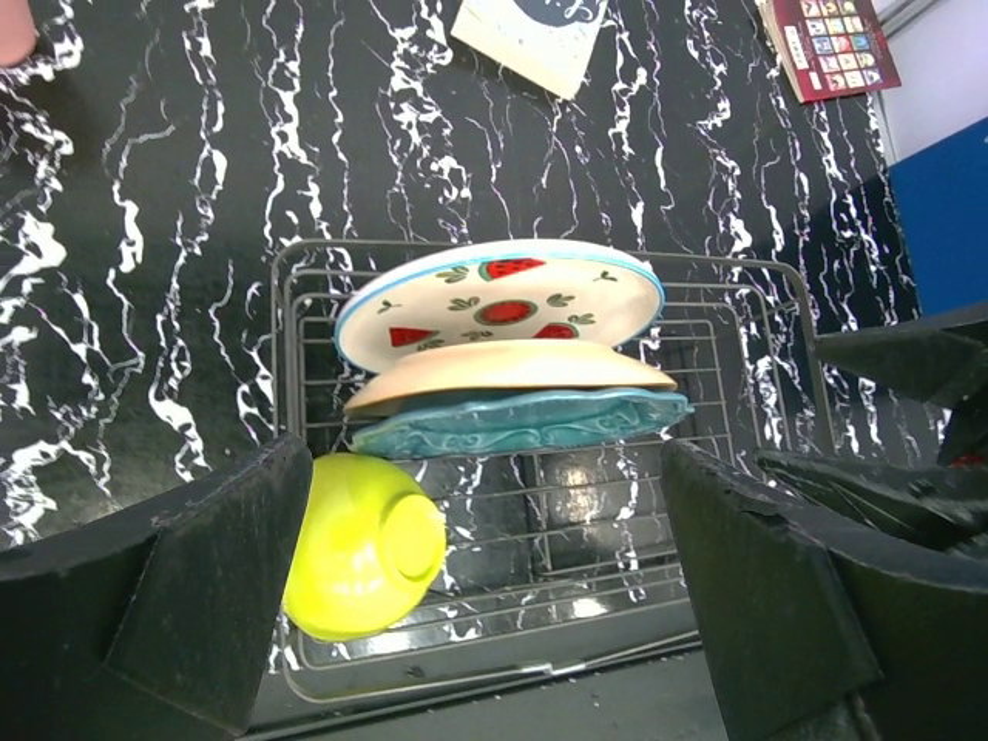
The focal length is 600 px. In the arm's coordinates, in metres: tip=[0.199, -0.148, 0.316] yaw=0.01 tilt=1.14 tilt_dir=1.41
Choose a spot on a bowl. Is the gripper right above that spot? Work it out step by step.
Bowl: at (372, 539)
Where the gripper would land: (364, 491)
Gap right in the picture ≈ 0.005 m
Gap up in the picture ≈ -0.025 m
Picture right, in the arm's axes = (cos(yaw), sin(yaw)) = (cos(0.01), sin(0.01)) = (1.000, 0.010)
Picture up, in the arm's axes = (-sin(yaw), cos(yaw)) = (-0.010, 1.000)
Move = gap right · picture right + gap up · picture up = 0.005 · (1.000, 0.010) + (-0.025) · (-0.010, 1.000) = (0.005, -0.025) m
Goal = tip + move = (0.199, -0.148) + (0.005, -0.025) = (0.204, -0.173) m
Length of the move = √(0.005² + (-0.025)²) = 0.025 m
Lined up (within 0.02 m)? 0.025 ≥ 0.02, so no
